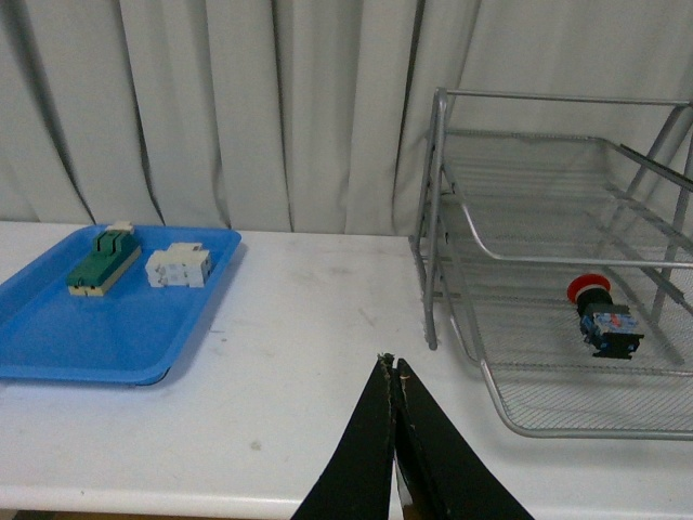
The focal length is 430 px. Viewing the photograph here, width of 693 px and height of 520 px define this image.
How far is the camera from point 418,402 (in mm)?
82

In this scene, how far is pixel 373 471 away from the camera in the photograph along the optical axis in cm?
6.5

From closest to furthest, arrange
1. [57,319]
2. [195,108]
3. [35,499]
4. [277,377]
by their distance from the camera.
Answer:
[35,499] → [277,377] → [57,319] → [195,108]

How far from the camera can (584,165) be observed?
643mm

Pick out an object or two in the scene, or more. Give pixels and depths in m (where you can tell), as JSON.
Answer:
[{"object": "green-and-cream block", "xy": [102, 260], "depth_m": 0.594}, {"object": "blue tray", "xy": [108, 337]}]

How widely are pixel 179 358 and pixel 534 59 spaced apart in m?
0.582

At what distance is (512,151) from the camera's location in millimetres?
636

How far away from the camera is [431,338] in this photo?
0.504 m

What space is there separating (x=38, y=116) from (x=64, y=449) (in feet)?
1.654

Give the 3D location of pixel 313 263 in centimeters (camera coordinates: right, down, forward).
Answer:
(-5.0, -0.4, 66.2)

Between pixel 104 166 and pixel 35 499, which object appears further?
pixel 104 166

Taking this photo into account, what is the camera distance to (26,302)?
55.2cm

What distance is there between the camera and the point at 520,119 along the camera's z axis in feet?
2.009

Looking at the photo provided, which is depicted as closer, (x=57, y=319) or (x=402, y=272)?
(x=57, y=319)

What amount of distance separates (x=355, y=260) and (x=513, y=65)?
34.7 cm

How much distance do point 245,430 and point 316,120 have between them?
16.78 inches

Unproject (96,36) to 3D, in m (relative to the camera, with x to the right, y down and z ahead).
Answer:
(-0.332, -0.307, 0.570)

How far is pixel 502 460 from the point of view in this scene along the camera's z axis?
0.377 meters
